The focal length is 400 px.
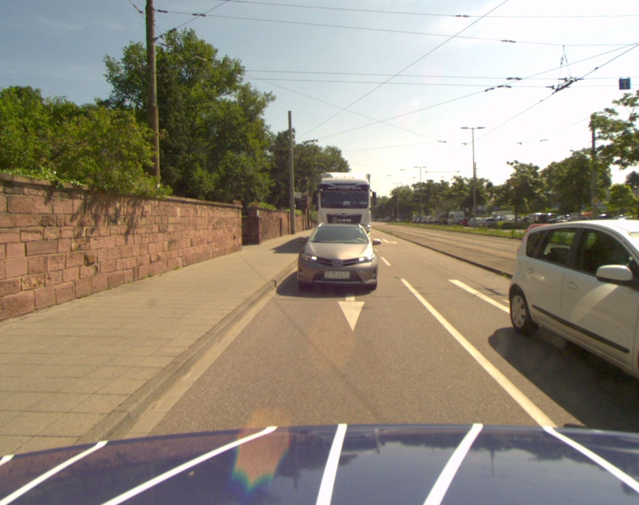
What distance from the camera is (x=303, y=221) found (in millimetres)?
44114

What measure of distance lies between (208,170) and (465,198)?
162ft

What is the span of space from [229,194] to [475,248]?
2419cm

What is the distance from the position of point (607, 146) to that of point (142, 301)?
108 ft

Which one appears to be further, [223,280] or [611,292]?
[223,280]

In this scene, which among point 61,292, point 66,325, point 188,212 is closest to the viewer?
point 66,325

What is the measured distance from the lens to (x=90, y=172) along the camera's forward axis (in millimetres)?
7247

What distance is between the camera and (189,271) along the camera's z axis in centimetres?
1179

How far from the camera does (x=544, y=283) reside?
4.55 meters

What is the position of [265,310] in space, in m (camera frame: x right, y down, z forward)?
(-0.95, 1.04, 7.52)

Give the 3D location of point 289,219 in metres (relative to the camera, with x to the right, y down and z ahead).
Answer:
(-2.41, -2.86, 33.93)

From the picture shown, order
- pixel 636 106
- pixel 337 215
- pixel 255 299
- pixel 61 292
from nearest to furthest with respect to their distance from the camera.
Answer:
pixel 61 292, pixel 255 299, pixel 337 215, pixel 636 106

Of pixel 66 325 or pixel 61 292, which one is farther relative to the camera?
pixel 61 292

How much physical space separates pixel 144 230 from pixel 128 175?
191cm

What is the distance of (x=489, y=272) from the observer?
12.3m

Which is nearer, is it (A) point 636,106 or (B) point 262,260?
(B) point 262,260

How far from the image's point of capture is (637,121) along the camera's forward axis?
2464 cm

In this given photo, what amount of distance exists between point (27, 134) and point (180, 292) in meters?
4.93

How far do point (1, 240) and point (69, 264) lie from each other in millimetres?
1349

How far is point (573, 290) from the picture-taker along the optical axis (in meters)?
3.96

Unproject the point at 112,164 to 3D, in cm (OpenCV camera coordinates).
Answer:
(-379, -164, 754)

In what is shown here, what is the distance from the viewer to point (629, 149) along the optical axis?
26.4 m

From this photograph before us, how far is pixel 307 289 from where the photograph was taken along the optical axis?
27.2 feet
